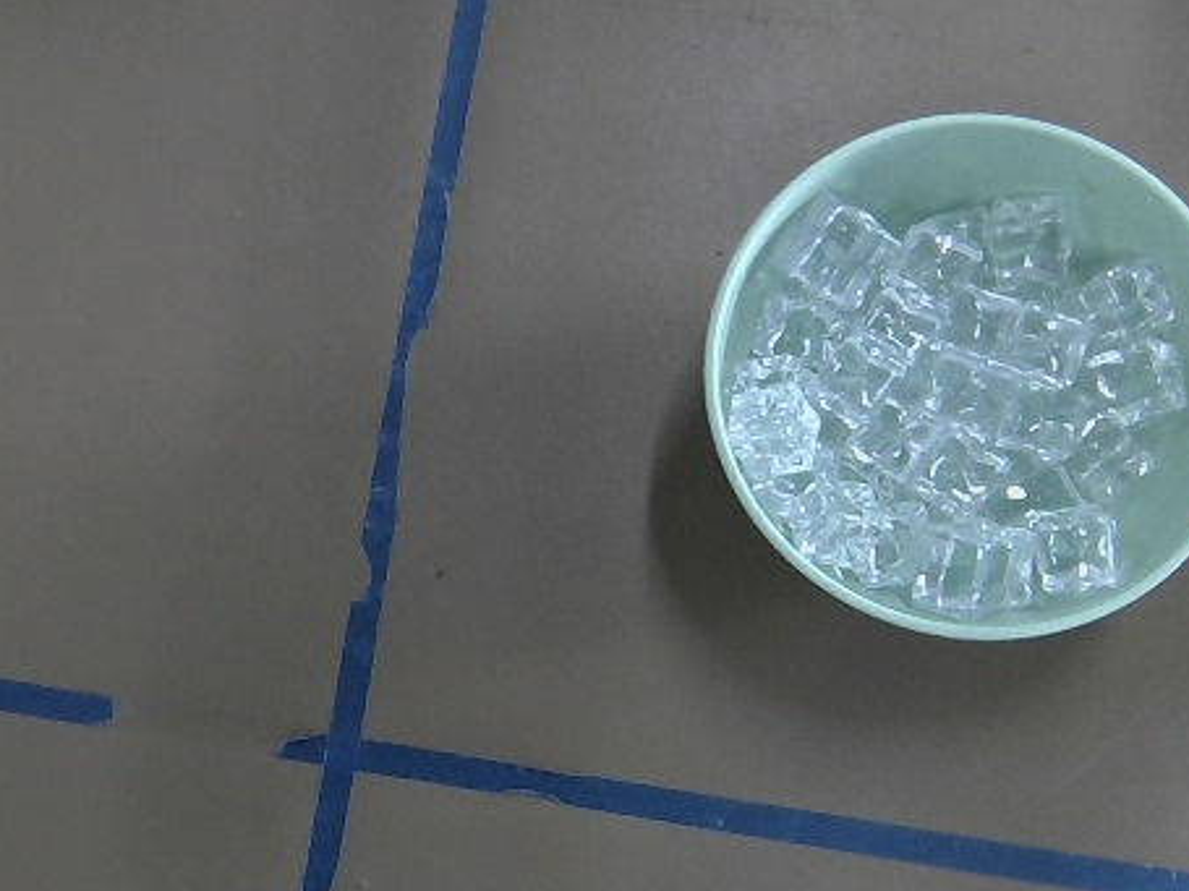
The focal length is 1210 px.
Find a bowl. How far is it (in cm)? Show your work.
Position in the image: (732, 333)
Endpoints: (981, 116), (981, 641)
Span in pixels = 641 - 116 = 525 px
True span: about 13.8 cm
Depth = focal length * true span / span in pixels = 1210 * 13.8 / 525 = 31.8 cm
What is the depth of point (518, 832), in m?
0.36
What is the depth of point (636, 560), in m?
0.36
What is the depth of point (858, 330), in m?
0.34
